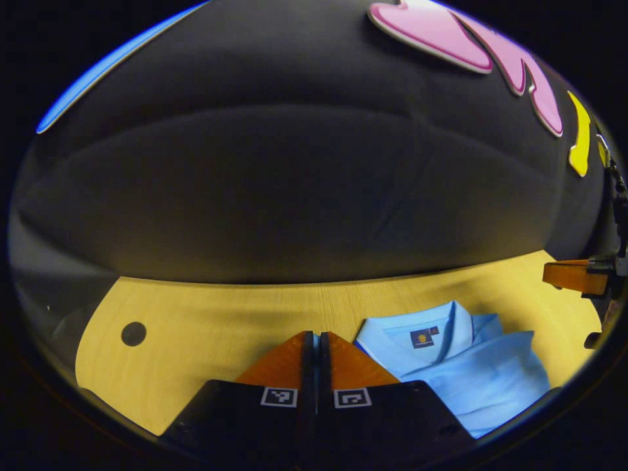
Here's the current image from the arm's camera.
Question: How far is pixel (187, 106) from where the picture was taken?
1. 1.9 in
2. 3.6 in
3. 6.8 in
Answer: 2.

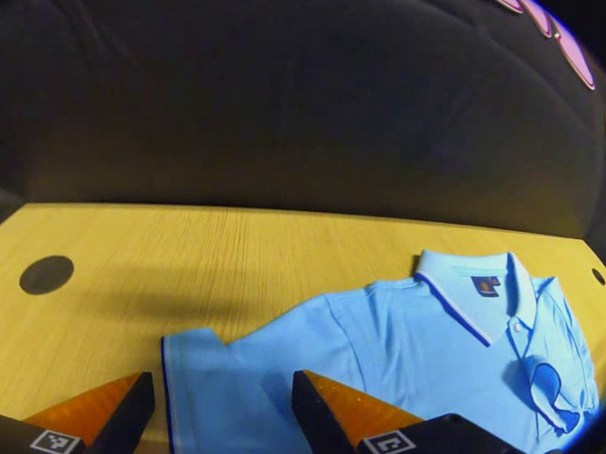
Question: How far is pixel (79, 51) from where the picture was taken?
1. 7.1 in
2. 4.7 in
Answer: 2.

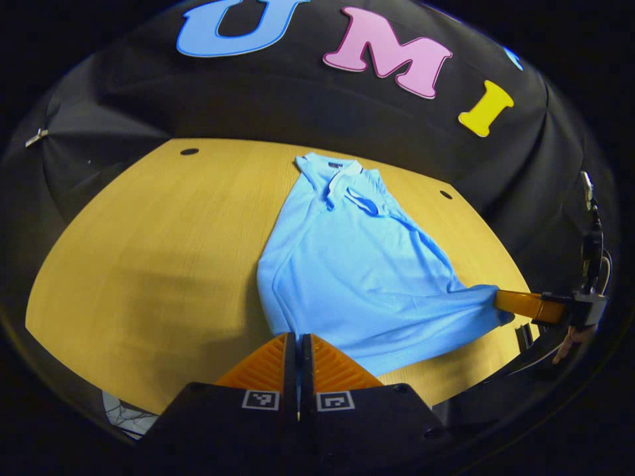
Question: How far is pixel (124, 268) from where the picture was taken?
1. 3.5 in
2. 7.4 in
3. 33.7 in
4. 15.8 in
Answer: 2.

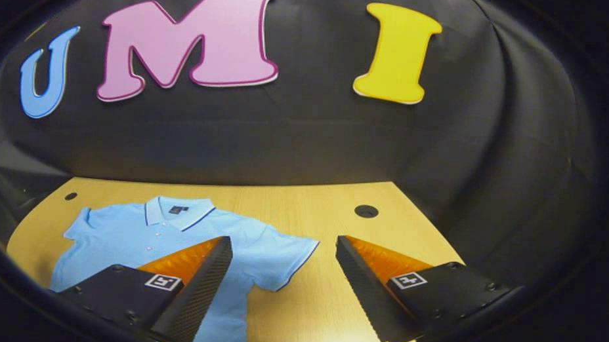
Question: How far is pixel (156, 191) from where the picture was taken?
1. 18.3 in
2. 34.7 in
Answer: 1.

